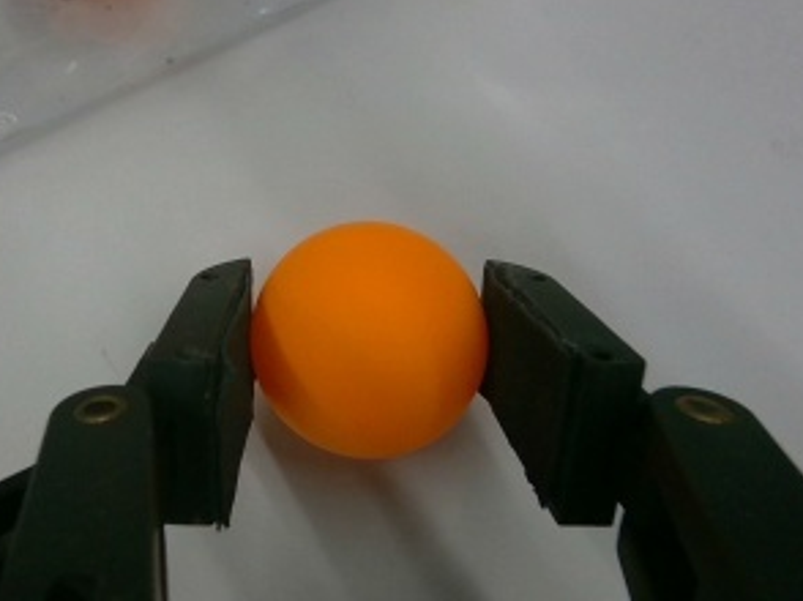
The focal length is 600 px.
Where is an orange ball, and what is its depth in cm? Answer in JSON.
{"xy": [370, 331], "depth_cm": 8.1}
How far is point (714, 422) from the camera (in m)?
0.064
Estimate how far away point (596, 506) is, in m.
0.073
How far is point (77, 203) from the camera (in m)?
0.130
